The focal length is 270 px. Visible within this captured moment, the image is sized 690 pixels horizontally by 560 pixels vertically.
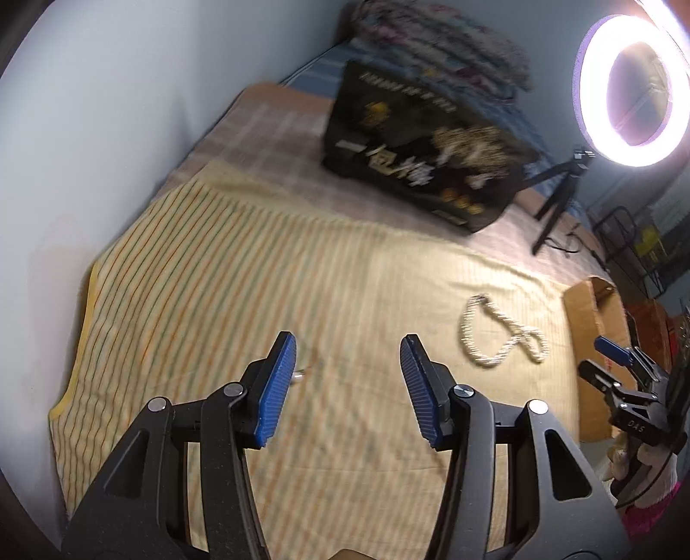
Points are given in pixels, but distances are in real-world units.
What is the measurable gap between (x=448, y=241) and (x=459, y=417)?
27.3cm

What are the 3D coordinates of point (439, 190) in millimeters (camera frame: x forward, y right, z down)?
(288, 110, -96)

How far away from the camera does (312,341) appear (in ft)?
0.678

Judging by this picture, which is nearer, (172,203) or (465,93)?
(172,203)

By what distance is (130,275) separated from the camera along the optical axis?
0.179 m

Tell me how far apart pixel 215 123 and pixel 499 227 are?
0.459 m

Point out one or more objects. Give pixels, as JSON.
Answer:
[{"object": "blue-grey wall", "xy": [108, 129]}, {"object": "necklace", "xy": [515, 340]}, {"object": "tiny pale bead", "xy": [298, 377]}]

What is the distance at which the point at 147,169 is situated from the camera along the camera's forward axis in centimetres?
21.3

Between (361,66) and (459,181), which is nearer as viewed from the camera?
(361,66)

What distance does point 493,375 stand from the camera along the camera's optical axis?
0.772ft

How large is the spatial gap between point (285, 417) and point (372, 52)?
1087 mm

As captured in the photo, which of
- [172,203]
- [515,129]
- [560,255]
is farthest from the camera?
[515,129]

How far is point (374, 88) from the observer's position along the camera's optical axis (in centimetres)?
21.6

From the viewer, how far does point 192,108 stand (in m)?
0.245

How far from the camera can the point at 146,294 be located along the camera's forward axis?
7.04 inches

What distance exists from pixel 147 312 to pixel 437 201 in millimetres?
325

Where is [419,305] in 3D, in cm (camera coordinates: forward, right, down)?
(25.1, 7.2, 3.2)

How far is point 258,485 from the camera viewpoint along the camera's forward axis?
14.2 centimetres
